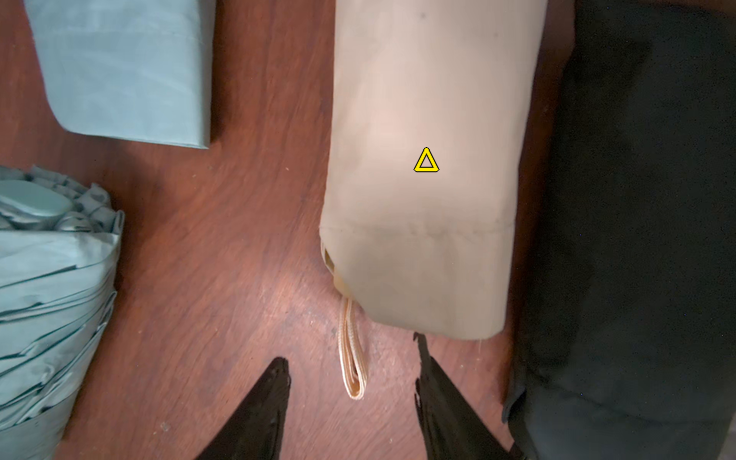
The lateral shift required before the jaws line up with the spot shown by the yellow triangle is 21 mm to the right.
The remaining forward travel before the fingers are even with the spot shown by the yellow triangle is 21 mm.
